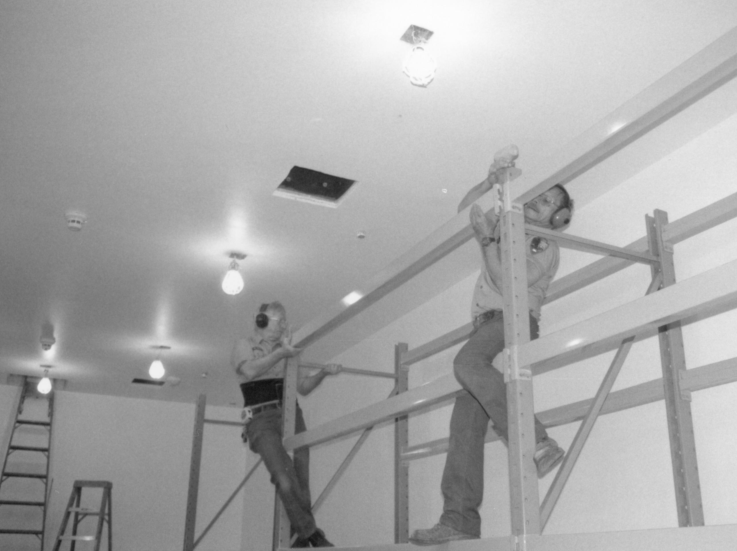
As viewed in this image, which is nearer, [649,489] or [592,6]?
[592,6]

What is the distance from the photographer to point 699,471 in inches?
128

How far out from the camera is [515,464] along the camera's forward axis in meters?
2.19

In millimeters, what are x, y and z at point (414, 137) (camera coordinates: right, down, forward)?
(234, -693, 3831)

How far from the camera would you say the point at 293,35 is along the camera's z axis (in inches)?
123

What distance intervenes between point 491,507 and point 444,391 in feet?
7.36

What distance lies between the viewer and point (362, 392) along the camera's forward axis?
6.61m

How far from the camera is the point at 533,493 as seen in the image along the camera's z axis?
84.9 inches

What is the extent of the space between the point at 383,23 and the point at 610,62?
3.30ft

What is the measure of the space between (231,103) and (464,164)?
1.27 meters

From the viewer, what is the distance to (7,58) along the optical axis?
3.34 m

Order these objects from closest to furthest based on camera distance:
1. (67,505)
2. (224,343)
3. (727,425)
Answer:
(727,425) < (224,343) < (67,505)

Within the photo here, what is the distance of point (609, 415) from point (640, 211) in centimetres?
106

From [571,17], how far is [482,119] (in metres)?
0.78

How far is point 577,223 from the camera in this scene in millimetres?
4334

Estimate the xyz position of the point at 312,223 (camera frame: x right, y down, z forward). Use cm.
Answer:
(-36, -33, 483)

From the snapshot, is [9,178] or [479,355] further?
[9,178]

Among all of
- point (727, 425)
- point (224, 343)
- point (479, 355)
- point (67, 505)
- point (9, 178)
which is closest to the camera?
point (479, 355)

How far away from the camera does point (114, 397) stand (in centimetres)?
1010

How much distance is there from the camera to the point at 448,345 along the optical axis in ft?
15.6

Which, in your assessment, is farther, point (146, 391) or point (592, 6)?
point (146, 391)

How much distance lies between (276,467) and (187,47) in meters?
2.10

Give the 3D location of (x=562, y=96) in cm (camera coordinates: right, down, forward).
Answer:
(89, -82, 347)
